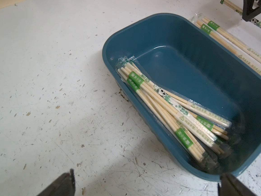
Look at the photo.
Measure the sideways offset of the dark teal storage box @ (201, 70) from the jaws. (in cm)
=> Right by 10.4cm.
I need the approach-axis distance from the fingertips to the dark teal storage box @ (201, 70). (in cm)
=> Roughly 22.0cm.
